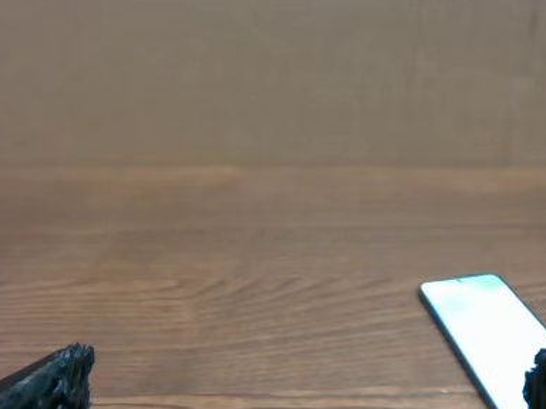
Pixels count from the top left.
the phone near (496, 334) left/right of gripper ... right
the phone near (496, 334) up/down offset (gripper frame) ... 15.6 cm down
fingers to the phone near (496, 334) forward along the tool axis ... 19.4 cm
